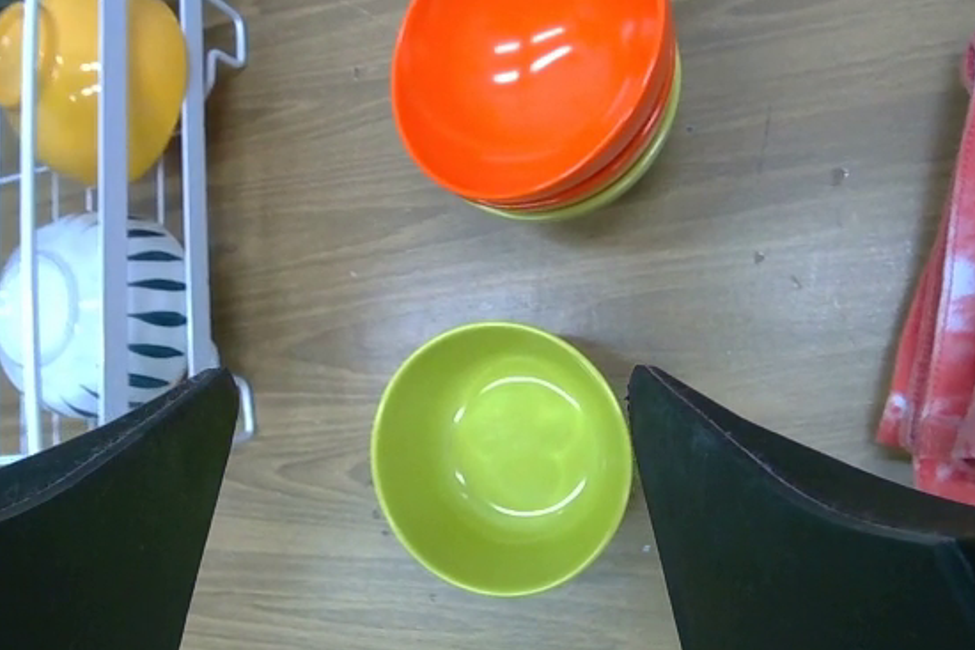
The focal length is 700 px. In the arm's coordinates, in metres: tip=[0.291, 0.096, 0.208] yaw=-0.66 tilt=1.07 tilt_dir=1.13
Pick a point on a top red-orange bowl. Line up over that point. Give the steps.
Top red-orange bowl: pixel (532, 41)
Going straight down, the gripper lands at: (587, 392)
Error right in the picture ≈ -0.004 m
Error up in the picture ≈ 0.135 m
Picture right, in the arm's axes = (cos(yaw), sin(yaw)) = (cos(-0.66), sin(-0.66)) = (0.790, -0.613)
Picture up, in the arm's axes = (-sin(yaw), cos(yaw)) = (0.613, 0.790)
Move = error right * picture right + error up * picture up = -0.004 * (0.790, -0.613) + 0.135 * (0.613, 0.790) = (0.080, 0.109) m
Target = tip + move = (0.291, 0.096) + (0.080, 0.109) = (0.371, 0.205) m
Length of the move = sqrt(0.080^2 + 0.109^2) = 0.135 m
Lined up to begin with (within 0.02 m)? 0.135 >= 0.02, so no
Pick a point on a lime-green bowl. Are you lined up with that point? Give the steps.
Lime-green bowl: pixel (500, 457)
Going straight down, the gripper lands at: (587, 392)
Error right in the picture ≈ -0.047 m
Error up in the picture ≈ -0.030 m
Picture right, in the arm's axes = (cos(yaw), sin(yaw)) = (cos(-0.66), sin(-0.66)) = (0.790, -0.613)
Picture up, in the arm's axes = (-sin(yaw), cos(yaw)) = (0.613, 0.790)
Move = error right * picture right + error up * picture up = -0.047 * (0.790, -0.613) + (-0.030) * (0.613, 0.790) = (-0.056, 0.005) m
Target = tip + move = (0.291, 0.096) + (-0.056, 0.005) = (0.235, 0.101) m
Length of the move = sqrt((-0.056)^2 + 0.005^2) = 0.056 m
Lined up (within 0.02 m)? 0.056 >= 0.02, so no
